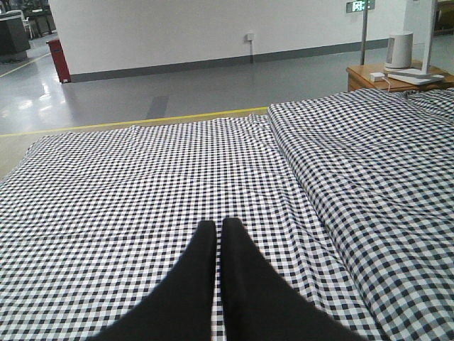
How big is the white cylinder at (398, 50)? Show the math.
Real size ~ 17.6 cm
Edges: (397, 68), (400, 32)
Apparent size = sqrt((400 - 397)**2 + (68 - 32)**2) = 36 px
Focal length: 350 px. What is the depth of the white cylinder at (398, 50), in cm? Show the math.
Distance = focal length * real size / apparent size = 350 * 17.6 / 36 = 171.1 cm
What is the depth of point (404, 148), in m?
0.923
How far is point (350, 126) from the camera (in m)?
1.113
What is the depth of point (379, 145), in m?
0.964
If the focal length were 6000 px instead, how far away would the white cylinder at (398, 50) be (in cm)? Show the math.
Distance = focal length * real size / apparent size = 6000 * 17.6 / 36 = 2933.3 cm
